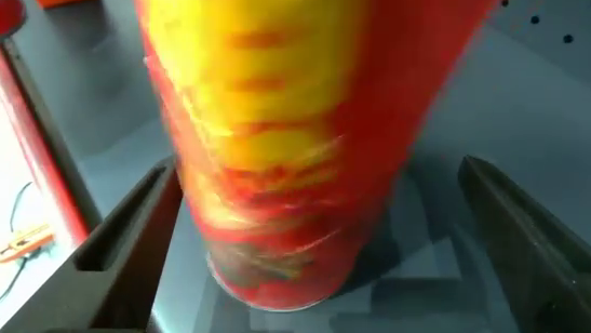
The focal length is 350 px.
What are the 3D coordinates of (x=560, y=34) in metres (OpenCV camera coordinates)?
(0.183, -0.092, 0.243)

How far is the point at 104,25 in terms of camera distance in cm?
26.3

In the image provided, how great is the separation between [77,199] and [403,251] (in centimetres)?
17.2

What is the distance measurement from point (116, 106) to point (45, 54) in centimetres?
7.2

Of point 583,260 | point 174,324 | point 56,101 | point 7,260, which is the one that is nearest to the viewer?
point 583,260

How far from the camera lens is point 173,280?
6.73 inches

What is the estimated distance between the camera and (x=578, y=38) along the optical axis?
0.768ft

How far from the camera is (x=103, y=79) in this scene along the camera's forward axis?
236 mm

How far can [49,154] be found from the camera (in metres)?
0.196

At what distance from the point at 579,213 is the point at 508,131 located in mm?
66

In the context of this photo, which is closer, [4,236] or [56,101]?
[56,101]

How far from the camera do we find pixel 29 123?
8.09 inches

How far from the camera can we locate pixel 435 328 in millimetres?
162

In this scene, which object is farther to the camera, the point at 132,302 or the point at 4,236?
the point at 4,236

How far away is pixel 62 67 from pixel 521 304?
28.1cm

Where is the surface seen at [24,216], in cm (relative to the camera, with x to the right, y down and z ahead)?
(-79.2, 14.7, 103.4)

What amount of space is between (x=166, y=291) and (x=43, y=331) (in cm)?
11.4

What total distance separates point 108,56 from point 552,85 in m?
0.315

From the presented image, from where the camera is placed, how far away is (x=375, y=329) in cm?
16.3

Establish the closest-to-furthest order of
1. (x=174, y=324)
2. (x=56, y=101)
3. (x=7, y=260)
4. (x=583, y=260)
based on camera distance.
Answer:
1. (x=583, y=260)
2. (x=174, y=324)
3. (x=56, y=101)
4. (x=7, y=260)

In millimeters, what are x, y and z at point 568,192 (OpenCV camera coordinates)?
(167, 16, 211)

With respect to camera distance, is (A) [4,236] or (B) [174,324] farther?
(A) [4,236]

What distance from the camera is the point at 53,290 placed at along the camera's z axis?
0.070 metres
